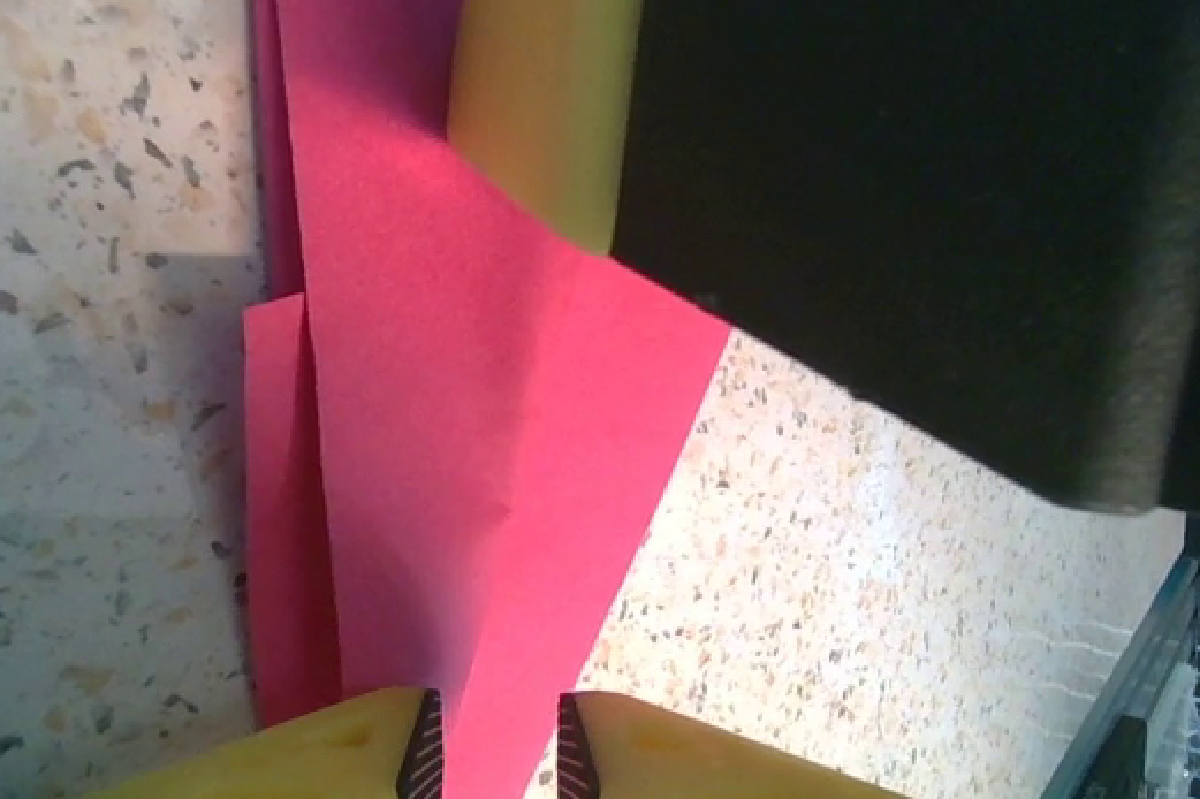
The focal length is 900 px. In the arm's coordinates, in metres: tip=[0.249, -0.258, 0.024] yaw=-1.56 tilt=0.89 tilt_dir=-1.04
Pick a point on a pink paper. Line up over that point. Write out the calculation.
Pink paper: at (291, 592)
Going straight down, the gripper lands at: (406, 691)
Offset right in the image ≈ -0.015 m
Offset up in the image ≈ 0.014 m
Image right, in the arm's axes = (cos(yaw), sin(yaw)) = (cos(-1.56), sin(-1.56)) = (0.011, -1.000)
Image up, in the arm's axes = (-sin(yaw), cos(yaw)) = (1.000, 0.011)
Move = offset right × image right + offset up × image up = -0.015 × (0.011, -1.000) + 0.014 × (1.000, 0.011) = (0.014, 0.015) m
Goal = tip + move = (0.249, -0.258) + (0.014, 0.015) = (0.263, -0.243) m
Length of the move = √(0.014² + 0.015²) = 0.021 m
Lined up before the move (within 0.02 m)? 0.021 ≥ 0.02, so no
